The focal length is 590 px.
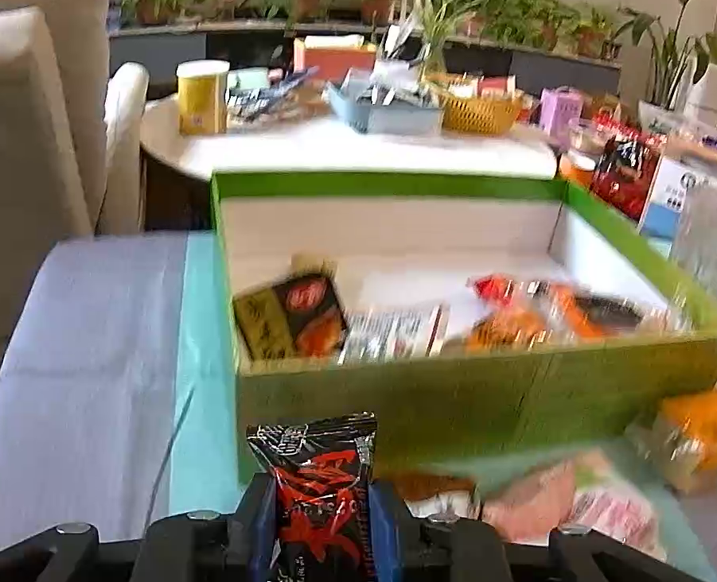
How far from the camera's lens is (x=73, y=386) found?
0.288m

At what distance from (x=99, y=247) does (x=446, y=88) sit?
2.693 feet

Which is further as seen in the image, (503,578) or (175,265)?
(175,265)

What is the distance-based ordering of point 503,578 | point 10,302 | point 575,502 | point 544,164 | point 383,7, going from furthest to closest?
point 383,7, point 544,164, point 10,302, point 575,502, point 503,578

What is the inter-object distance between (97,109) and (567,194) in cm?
49.2

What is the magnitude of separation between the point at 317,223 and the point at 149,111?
0.790 m

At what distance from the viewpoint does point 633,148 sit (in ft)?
3.455

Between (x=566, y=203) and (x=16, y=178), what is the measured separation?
48.8 centimetres

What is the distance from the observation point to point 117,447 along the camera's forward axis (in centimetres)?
25.8

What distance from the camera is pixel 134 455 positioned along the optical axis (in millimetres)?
256

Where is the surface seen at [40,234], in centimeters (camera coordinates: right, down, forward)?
(-33.9, -6.7, 57.7)

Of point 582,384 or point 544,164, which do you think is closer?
point 582,384

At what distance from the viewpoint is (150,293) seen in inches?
14.50

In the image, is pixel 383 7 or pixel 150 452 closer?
pixel 150 452

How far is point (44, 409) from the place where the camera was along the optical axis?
27.1cm

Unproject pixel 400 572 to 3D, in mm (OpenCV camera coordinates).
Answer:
(8, 46, 91)

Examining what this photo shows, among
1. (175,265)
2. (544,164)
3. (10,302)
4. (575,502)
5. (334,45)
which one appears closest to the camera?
(575,502)

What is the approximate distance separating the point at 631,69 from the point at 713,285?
9.532ft

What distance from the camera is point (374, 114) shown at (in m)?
0.960

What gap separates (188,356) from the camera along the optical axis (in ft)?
1.049

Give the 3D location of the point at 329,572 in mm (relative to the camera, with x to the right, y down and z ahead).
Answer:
(-6, 65, 128)

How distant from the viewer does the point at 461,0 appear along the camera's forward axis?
2.403 metres

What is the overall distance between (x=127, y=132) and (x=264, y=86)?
13.58 inches
